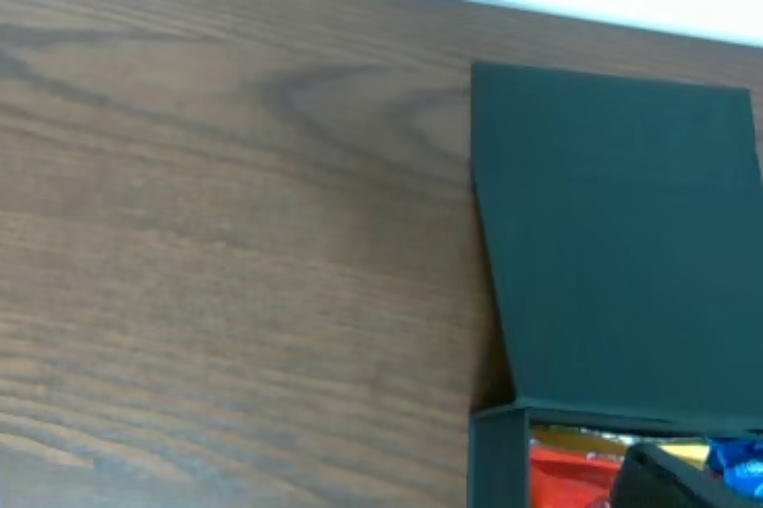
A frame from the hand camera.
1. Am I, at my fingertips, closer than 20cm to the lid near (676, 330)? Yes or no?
No.
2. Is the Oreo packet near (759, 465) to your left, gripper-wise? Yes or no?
No.
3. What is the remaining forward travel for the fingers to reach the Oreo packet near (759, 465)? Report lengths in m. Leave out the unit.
0.20
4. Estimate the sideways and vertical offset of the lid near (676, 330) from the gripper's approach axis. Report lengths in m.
right: 0.21; down: 0.13
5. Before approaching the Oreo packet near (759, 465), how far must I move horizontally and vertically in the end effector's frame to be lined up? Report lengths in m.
right: 0.25; down: 0.20
